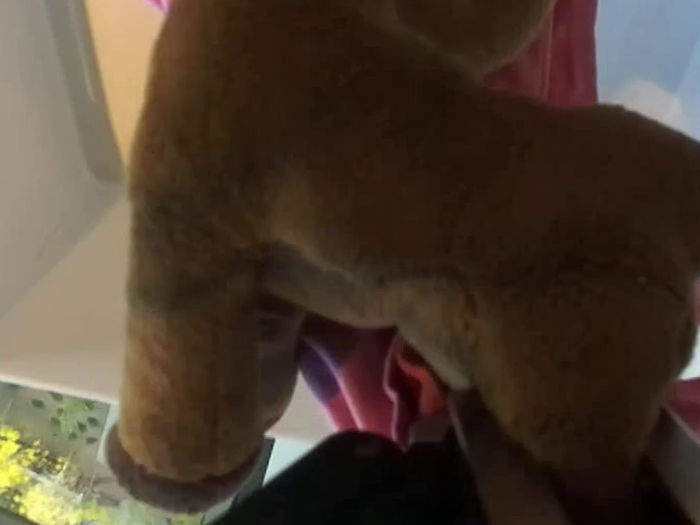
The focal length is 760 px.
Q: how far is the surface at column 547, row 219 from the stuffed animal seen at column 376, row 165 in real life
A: 2.5 cm
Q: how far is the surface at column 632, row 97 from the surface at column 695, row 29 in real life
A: 4.7 cm
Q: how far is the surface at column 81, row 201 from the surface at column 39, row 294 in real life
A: 7.0 cm
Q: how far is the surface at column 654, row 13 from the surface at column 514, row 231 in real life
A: 32.2 cm
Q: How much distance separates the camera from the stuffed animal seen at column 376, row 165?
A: 10.9 cm
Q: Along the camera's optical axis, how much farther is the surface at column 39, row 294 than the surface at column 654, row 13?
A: 9.0 cm
